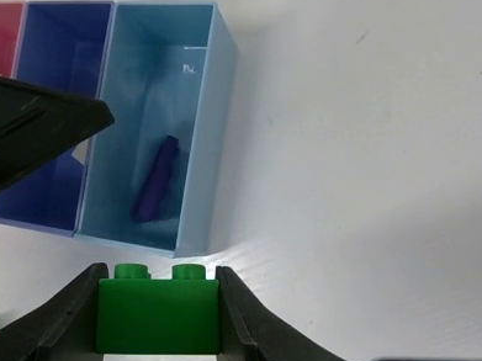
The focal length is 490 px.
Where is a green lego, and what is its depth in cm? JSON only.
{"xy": [162, 317], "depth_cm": 12.3}
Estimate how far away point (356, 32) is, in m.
0.35
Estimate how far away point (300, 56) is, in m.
0.36
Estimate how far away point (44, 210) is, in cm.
41.1
